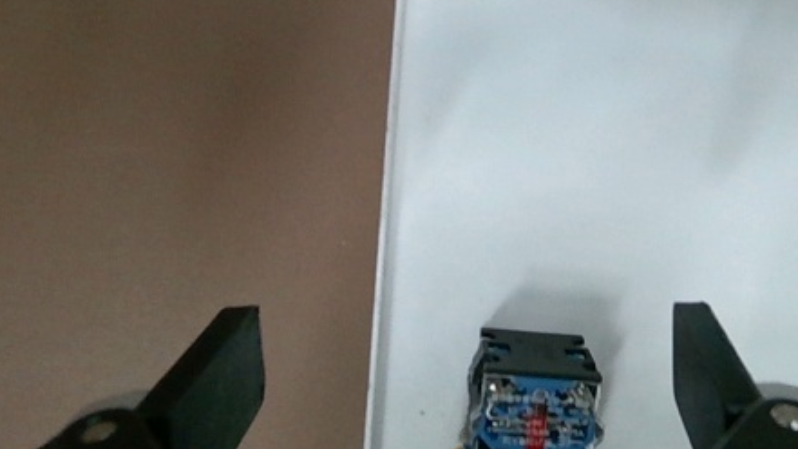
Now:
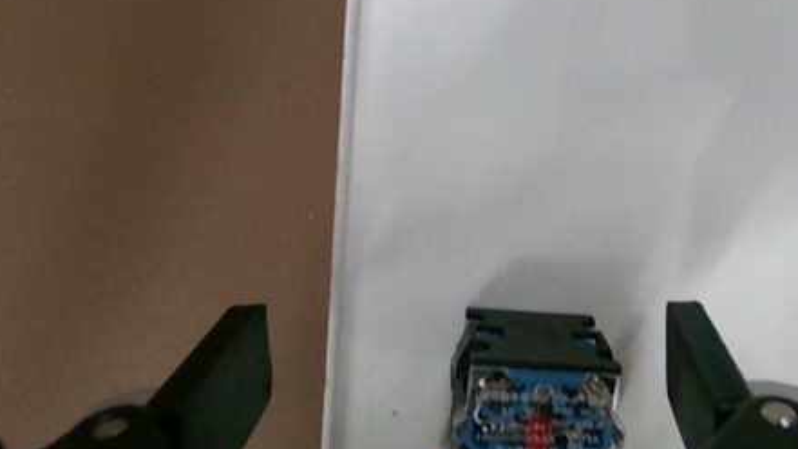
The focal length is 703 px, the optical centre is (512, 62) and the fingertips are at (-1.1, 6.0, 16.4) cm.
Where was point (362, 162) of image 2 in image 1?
[400, 212]
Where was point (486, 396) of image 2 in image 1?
[496, 398]
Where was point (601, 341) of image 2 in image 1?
[588, 356]
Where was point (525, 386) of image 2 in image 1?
[526, 390]
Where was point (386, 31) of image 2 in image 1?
[420, 109]
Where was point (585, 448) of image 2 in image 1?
[573, 439]
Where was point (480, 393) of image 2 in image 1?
[491, 395]
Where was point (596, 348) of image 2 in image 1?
[583, 362]
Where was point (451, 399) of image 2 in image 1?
[468, 400]
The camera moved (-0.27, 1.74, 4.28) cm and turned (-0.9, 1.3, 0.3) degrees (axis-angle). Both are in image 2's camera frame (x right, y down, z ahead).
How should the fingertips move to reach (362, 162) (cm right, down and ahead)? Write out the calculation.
Same point in image 1: (400, 212)
Lens distortion: small
Without the rotation = (400, 212) rotated by (0.9, -1.3, -0.3) degrees = (385, 202)
Shift in y = 202 - 162 = 40 px
Pixels from centre = 202 - 62 = 140 px
Depth = (focal length * move down - pixels from centre * move ahead) / shift = (703 * 1.74 - 140 * 4.28) / 40 = (1223.22 - 599.2) / 40 = 624.02 / 40 = 15.6 cm
Right of the camera = (x - centre x) * depth / focal length = (362 - 512) * 15.6 / 703 = -3.3 cm
Down from the camera = (y - centre y) * depth / focal length = (162 - 62) * 15.6 / 703 = 2.2 cm
From the fingertips = (right, down, depth) - fingertips = (-3.3, 2.2, 15.6) - (-1.1, 6.0, 16.4) = (-2.2, -3.8, -0.8) cm
Would the fingertips close on that exact spot? no
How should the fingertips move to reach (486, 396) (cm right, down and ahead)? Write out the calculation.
Same point in image 1: (496, 398)
Lens distortion: small
Without the rotation = (496, 398) rotated by (0.9, -1.3, -0.3) degrees = (482, 385)
Shift in y = 385 - 396 = -11 px
Pixels from centre = 385 - 62 = 323 px
Depth = (focal length * move down - pixels from centre * move ahead) / shift = (703 * 1.74 - 323 * 4.28) / (-11) = (1223.22 - 1382.44) / (-11) = -159.22 / (-11) = 14.5 cm
Right of the camera = (x - centre x) * depth / focal length = (486 - 512) * 14.5 / 703 = -0.5 cm
Down from the camera = (y - centre y) * depth / focal length = (396 - 62) * 14.5 / 703 = 6.9 cm
From the fingertips = (right, down, depth) - fingertips = (-0.5, 6.9, 14.5) - (-1.1, 6.0, 16.4) = (0.6, 0.9, -1.9) cm
Would the fingertips close on that exact spot? yes
